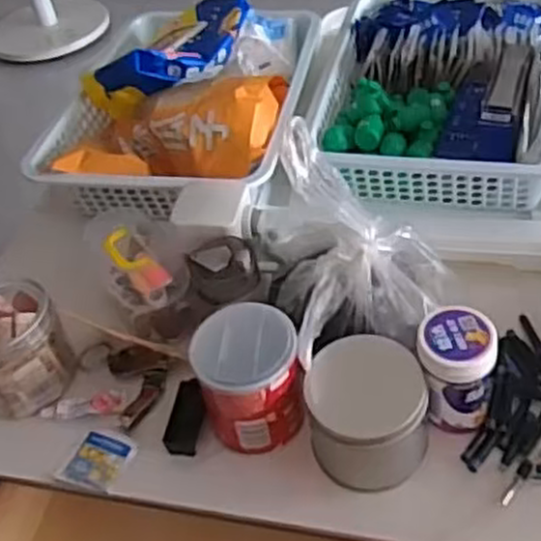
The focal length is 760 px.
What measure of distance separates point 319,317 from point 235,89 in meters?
0.263

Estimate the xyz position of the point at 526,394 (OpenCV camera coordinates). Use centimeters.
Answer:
(19.2, 9.0, 58.9)

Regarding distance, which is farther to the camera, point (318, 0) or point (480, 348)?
point (318, 0)

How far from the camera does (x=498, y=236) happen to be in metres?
0.695

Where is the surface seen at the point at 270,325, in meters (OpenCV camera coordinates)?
(0.001, 0.036, 0.563)

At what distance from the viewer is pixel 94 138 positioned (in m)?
0.831

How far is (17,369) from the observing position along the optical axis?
0.616 meters

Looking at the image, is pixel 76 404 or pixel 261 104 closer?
pixel 76 404

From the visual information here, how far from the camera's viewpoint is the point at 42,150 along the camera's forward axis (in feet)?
2.545

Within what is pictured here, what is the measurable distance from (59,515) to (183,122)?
15.33 inches

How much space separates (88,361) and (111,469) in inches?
4.41

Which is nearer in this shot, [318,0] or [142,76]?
[142,76]

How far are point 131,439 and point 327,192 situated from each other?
241 millimetres

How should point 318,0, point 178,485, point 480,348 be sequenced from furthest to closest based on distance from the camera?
point 318,0 > point 178,485 > point 480,348

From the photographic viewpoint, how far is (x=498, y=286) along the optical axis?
0.663m

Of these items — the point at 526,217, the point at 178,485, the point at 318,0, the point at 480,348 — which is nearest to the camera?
the point at 480,348

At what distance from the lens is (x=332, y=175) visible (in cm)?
63.4

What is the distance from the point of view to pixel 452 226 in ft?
2.313

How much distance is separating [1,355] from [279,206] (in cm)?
29.5

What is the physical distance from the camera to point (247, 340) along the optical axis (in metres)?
0.560

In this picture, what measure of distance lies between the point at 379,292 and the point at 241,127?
21.1 cm

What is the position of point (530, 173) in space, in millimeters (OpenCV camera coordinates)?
(232, -87, 667)

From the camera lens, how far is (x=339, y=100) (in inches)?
31.44
